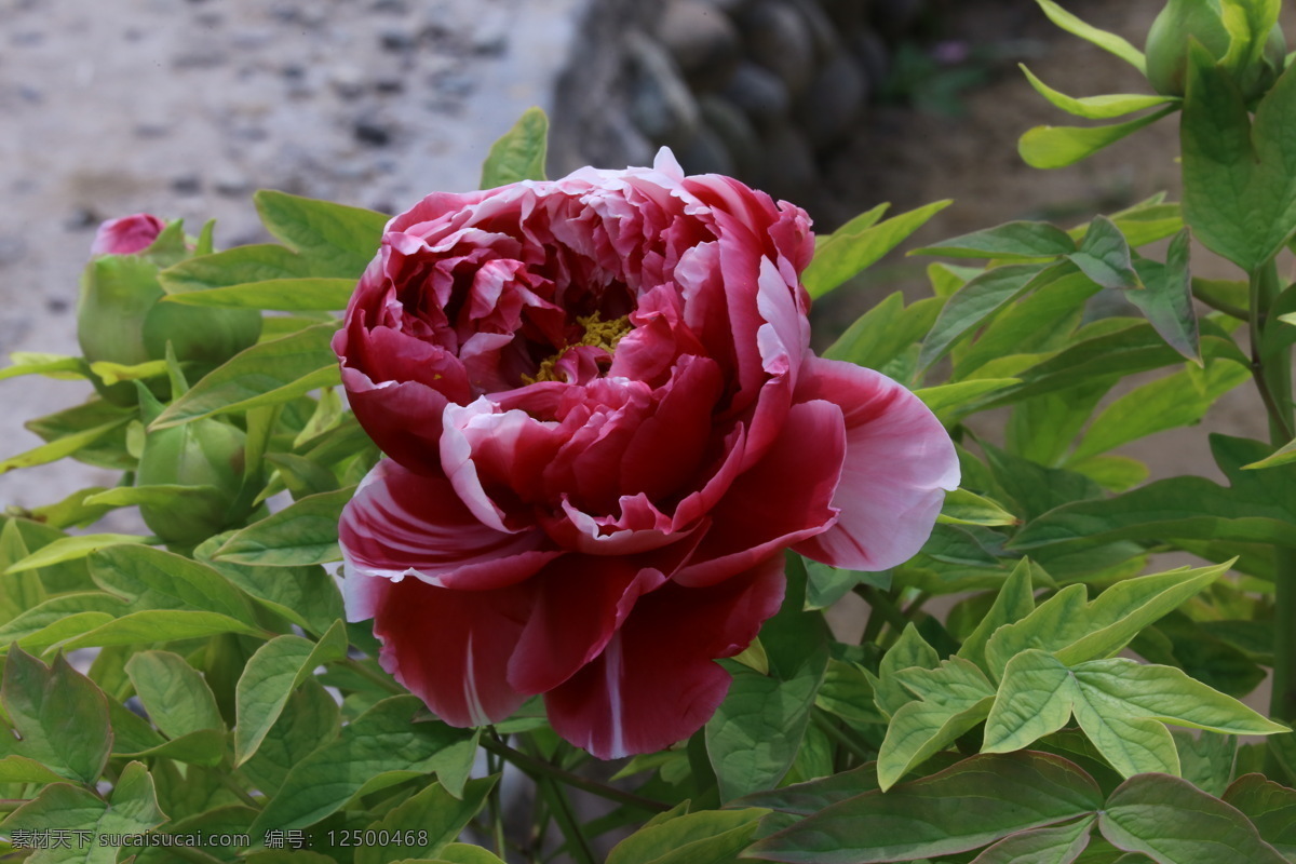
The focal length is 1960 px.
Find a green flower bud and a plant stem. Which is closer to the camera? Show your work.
Green flower bud: at (140, 309), depth ≈ 60.6 cm
Plant stem: at (569, 778), depth ≈ 54.1 cm
Compare the depths: 54.1 < 60.6
Closer to the camera: plant stem
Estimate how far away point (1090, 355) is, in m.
0.552
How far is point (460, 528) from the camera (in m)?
0.476
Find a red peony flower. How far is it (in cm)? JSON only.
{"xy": [608, 447], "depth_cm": 45.5}
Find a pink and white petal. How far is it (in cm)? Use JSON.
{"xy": [663, 666], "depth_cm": 45.9}
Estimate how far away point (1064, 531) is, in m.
0.528
